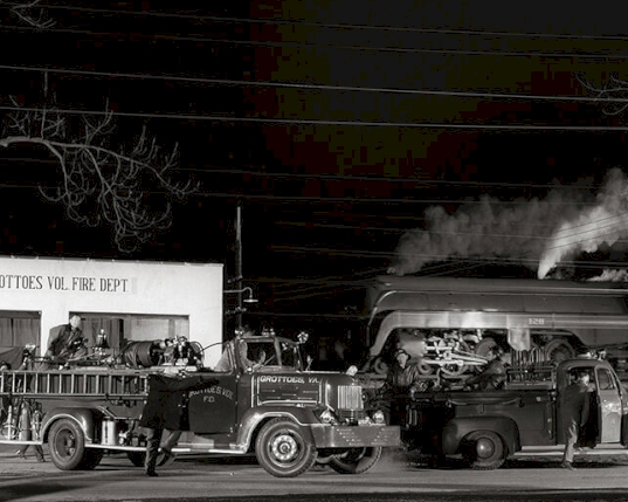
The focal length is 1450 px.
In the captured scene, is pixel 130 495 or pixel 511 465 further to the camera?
pixel 511 465

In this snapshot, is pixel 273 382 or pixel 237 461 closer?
pixel 273 382

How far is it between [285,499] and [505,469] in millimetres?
6917

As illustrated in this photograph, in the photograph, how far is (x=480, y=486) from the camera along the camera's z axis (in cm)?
1953

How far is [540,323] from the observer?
130 feet

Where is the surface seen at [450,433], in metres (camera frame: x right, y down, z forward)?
(2.12, 2.83, 22.82)

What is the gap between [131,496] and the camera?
17.5m

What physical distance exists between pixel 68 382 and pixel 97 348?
75.4 inches

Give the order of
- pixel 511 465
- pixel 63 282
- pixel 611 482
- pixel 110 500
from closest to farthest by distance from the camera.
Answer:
pixel 110 500 → pixel 611 482 → pixel 511 465 → pixel 63 282

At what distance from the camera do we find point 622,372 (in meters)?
36.2

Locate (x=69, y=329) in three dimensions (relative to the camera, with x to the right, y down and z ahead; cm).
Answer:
(-410, 132, 2428)

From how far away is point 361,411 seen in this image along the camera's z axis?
21.6 meters

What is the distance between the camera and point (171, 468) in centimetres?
2375

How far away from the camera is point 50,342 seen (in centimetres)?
2411

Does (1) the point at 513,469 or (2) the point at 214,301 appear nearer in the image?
(1) the point at 513,469

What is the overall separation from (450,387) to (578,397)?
2134mm

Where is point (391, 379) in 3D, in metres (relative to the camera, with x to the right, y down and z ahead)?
(1.40, 2.33, 26.61)

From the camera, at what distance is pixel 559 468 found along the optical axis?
2364 cm

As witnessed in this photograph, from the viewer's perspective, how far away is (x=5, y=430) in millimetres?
23079

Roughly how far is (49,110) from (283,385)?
17.8 feet

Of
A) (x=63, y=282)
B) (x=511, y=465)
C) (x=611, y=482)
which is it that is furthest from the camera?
(x=63, y=282)

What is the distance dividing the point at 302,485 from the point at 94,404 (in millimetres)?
4033

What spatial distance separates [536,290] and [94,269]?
1342 centimetres
